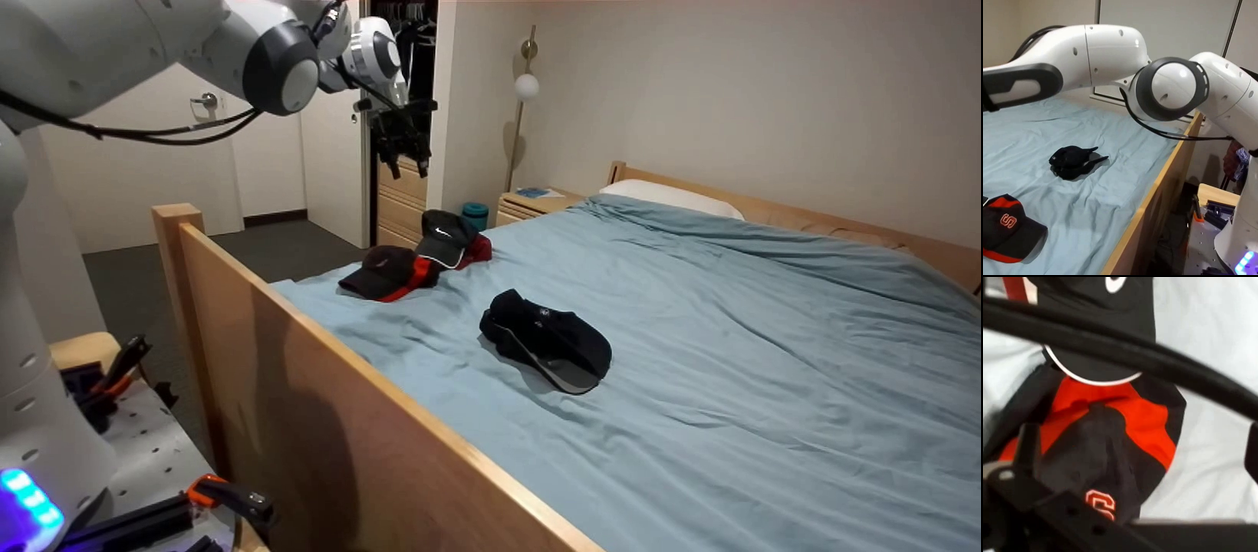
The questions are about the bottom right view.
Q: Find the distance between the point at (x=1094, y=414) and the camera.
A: 0.333 metres.
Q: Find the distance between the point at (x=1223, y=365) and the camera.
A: 0.463 metres.
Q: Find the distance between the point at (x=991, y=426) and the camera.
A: 0.369 metres.
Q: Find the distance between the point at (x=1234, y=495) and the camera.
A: 0.513 metres.
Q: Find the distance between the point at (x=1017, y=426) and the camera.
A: 0.333 metres.
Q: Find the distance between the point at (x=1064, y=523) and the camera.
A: 0.087 metres.
